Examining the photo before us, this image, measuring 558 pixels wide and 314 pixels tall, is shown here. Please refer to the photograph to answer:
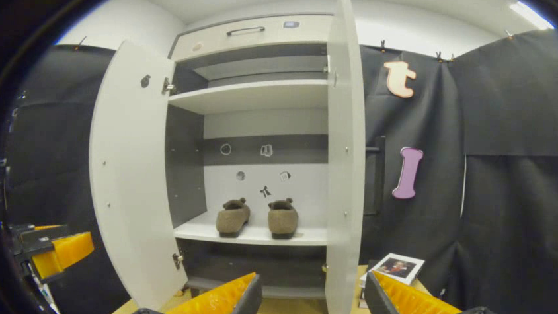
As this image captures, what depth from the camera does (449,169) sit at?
2.743 feet

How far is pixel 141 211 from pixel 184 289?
1.565ft

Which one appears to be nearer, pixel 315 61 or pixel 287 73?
pixel 315 61

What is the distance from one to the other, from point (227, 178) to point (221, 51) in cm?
54.0

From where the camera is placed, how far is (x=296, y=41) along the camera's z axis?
1.675 ft

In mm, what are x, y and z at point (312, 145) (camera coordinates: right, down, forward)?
(126, -50, 804)

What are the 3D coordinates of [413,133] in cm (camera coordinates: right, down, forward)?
(67.1, -16.5, 92.0)

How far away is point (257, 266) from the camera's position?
663 millimetres

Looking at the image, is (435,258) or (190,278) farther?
(435,258)

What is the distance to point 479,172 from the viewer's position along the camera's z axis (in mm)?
682

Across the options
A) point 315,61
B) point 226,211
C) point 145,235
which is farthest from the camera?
point 315,61

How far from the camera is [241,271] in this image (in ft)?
2.08

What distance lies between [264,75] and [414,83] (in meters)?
0.81

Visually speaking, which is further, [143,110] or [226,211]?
[226,211]

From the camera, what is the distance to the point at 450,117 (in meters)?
0.85

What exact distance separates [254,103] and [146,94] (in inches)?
14.88

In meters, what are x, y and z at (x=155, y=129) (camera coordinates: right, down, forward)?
(-0.336, -0.098, 0.498)

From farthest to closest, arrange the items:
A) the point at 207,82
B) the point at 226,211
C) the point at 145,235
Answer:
the point at 207,82 → the point at 226,211 → the point at 145,235

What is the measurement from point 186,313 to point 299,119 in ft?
2.61

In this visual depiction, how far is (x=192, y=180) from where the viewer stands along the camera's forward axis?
72.6cm

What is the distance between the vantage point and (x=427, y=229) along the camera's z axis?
33.42 inches

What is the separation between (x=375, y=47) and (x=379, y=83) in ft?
1.00

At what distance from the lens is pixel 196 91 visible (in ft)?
1.78
